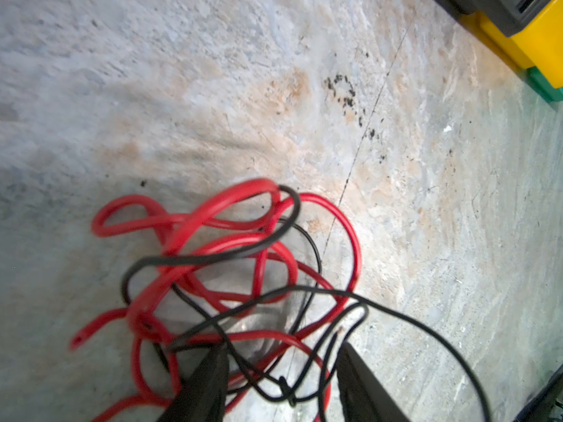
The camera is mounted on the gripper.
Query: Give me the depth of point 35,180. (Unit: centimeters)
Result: 7 cm from the camera.
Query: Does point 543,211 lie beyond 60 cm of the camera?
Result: No.
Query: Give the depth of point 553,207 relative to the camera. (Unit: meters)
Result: Around 0.33 m.
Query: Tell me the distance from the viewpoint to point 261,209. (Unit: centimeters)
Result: 10 cm.
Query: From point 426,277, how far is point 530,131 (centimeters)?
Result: I get 24 cm.
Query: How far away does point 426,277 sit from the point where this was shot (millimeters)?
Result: Its depth is about 172 mm.
